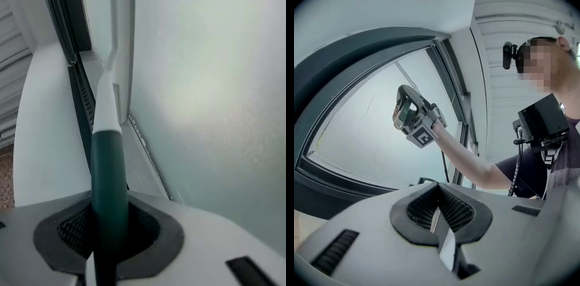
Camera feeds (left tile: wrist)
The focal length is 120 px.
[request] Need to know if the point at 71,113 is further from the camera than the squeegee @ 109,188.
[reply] Yes
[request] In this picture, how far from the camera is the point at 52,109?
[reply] 314 mm
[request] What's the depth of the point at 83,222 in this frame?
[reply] 69 mm
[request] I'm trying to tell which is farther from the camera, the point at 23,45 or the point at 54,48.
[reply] The point at 23,45
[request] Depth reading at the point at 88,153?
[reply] 245 mm
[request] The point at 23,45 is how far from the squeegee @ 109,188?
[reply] 1605 mm
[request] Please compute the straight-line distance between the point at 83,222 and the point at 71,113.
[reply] 341 mm
